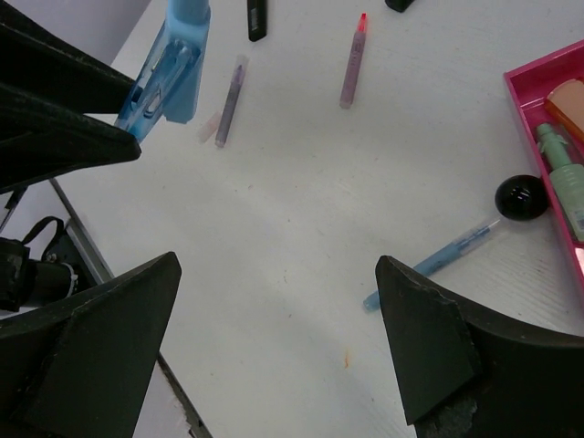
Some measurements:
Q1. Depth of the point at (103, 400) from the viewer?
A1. The depth is 91 millimeters.

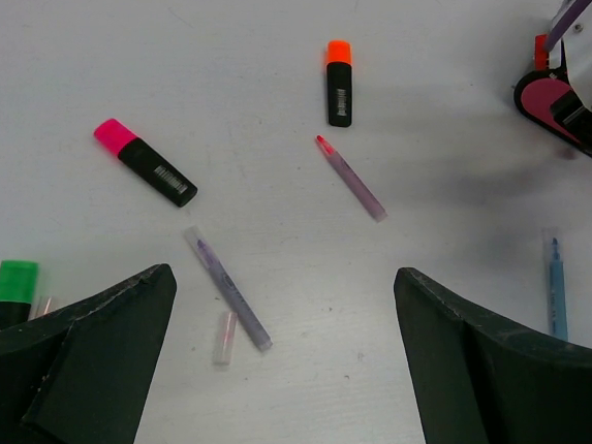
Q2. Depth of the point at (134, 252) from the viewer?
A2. The depth is 336 millimeters.

